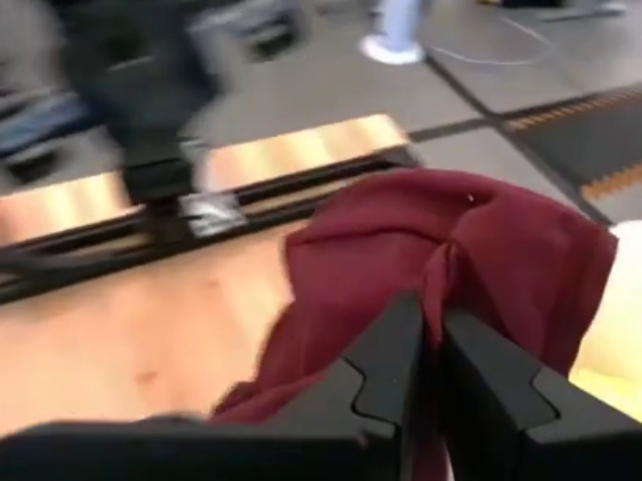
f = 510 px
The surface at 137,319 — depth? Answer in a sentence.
Its depth is about 607 mm.

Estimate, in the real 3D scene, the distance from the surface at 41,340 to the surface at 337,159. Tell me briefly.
462 mm

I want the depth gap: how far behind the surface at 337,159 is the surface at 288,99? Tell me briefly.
1405 mm more distance.

